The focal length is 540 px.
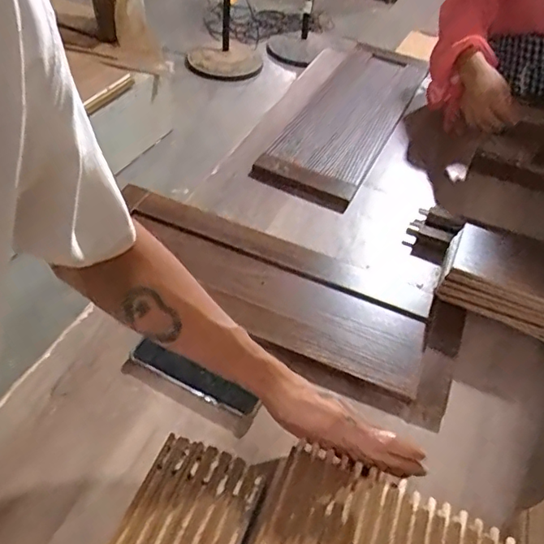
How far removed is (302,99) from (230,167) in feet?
0.783

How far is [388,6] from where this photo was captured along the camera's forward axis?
255.1cm

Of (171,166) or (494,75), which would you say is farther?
(171,166)

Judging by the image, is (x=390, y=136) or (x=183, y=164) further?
(x=183, y=164)

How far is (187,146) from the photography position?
2.272 meters

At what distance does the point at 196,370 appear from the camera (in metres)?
0.624

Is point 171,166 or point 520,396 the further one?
point 171,166

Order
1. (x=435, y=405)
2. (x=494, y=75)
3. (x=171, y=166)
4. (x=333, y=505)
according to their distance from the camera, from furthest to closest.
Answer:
1. (x=171, y=166)
2. (x=494, y=75)
3. (x=435, y=405)
4. (x=333, y=505)

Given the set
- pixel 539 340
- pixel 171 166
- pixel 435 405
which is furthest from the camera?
pixel 171 166

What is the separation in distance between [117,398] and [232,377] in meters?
0.158

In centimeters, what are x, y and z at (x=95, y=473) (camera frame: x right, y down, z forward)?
(-17.8, 20.4, 54.3)

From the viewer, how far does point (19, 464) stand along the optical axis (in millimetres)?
533

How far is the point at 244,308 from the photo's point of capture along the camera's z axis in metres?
0.692

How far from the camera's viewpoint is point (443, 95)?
940 millimetres

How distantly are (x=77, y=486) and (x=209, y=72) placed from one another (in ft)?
7.252

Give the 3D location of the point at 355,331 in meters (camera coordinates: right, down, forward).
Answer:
(0.104, 0.075, 0.674)

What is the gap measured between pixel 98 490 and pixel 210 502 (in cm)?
11.8

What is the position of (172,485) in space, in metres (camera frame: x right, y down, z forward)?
(-0.095, 0.203, 0.512)

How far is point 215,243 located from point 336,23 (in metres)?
2.089

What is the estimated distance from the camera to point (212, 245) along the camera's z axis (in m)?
0.742

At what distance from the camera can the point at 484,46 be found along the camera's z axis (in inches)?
33.94

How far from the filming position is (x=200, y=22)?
2.533 metres

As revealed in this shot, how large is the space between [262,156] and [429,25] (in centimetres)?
192.7
